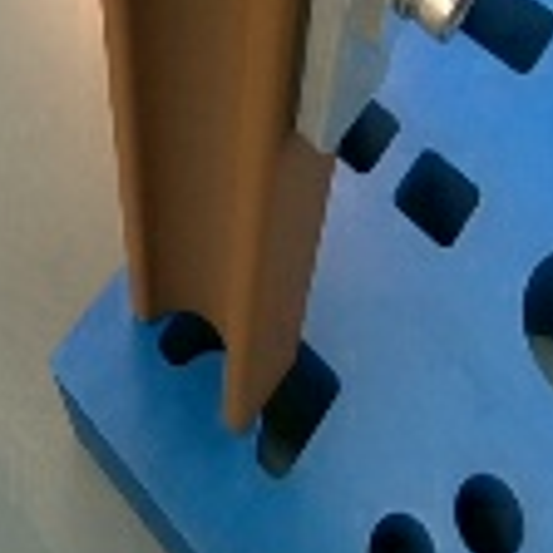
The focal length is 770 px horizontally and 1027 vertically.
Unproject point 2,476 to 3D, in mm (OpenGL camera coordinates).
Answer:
(-98, -54, -273)

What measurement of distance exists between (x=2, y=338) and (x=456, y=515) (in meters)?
0.168

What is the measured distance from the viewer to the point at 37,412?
11.08 inches

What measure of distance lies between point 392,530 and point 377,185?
8.3cm

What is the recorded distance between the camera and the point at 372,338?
0.800 feet

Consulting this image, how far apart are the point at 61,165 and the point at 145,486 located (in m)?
0.135

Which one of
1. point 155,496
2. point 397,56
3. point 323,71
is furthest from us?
point 397,56

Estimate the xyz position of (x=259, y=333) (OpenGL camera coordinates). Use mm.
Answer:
(-4, -10, -184)

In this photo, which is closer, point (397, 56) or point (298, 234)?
point (298, 234)

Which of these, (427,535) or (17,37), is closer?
(427,535)

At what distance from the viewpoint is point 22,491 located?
272mm

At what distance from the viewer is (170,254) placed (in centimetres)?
20.8

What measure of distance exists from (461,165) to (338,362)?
0.070m

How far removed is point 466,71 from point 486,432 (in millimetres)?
100

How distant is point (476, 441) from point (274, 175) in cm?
12.1

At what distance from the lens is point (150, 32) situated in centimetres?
15.2

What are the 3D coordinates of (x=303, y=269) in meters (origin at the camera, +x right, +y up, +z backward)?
(0.006, 0.002, -0.182)

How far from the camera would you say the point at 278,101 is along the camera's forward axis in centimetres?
12.6

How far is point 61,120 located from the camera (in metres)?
0.327

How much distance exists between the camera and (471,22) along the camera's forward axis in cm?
32.2

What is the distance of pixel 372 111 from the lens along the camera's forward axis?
281 mm

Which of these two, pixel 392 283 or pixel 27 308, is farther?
pixel 27 308

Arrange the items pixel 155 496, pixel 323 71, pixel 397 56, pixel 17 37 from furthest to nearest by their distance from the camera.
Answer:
pixel 17 37, pixel 397 56, pixel 155 496, pixel 323 71
